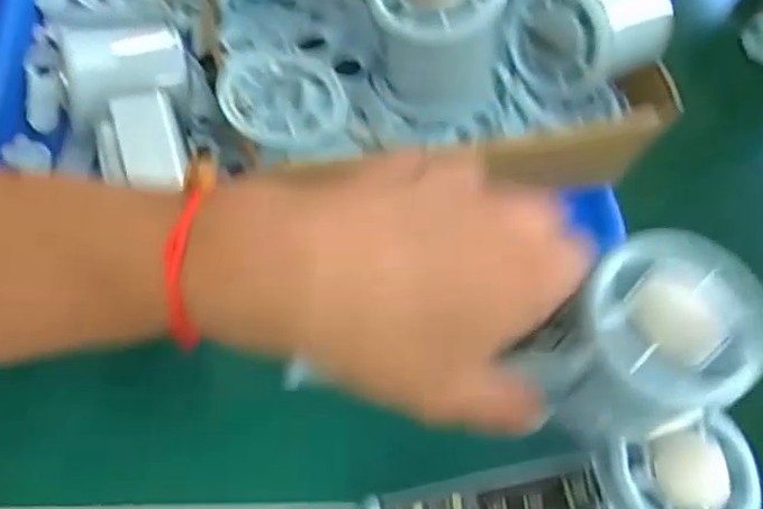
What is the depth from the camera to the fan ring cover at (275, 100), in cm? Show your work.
Opposite edges: (217, 98), (348, 98)
Real size parallel to the image plane ~ 6.1 cm
Size in the image = 348 - 217 = 131 px
Focal length ~ 700 px
Distance from the camera = focal length * real size / size in the image = 700 * 6.1 / 131 = 32.6 cm
